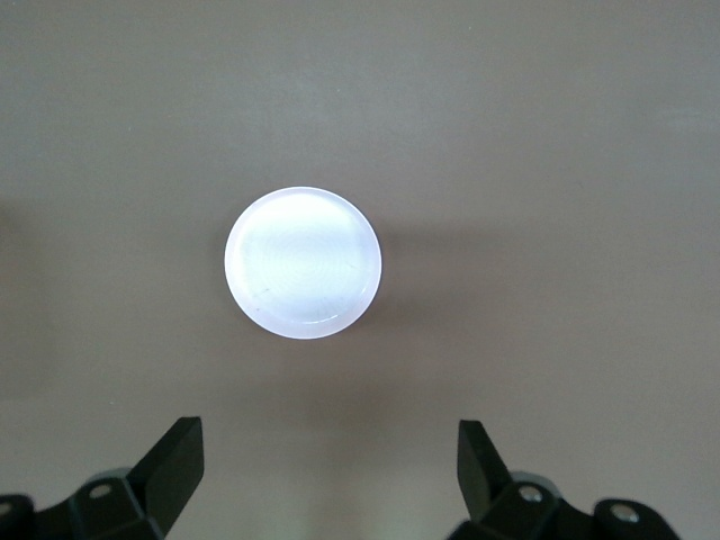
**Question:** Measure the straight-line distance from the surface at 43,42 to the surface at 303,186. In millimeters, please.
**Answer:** About 315 mm

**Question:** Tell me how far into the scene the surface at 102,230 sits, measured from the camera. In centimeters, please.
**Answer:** About 51 cm

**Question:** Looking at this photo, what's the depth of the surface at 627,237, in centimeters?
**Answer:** About 54 cm

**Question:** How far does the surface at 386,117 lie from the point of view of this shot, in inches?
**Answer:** About 20 in

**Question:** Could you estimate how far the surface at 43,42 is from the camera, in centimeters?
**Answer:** About 47 cm

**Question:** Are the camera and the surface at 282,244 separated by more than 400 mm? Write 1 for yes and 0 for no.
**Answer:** 1

